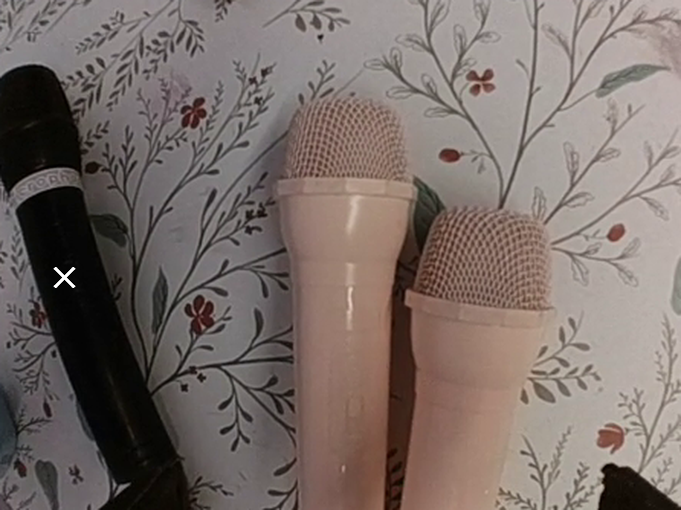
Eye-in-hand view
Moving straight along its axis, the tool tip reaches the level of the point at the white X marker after 10.5 cm.
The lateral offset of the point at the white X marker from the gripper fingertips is 13.9 cm to the left.
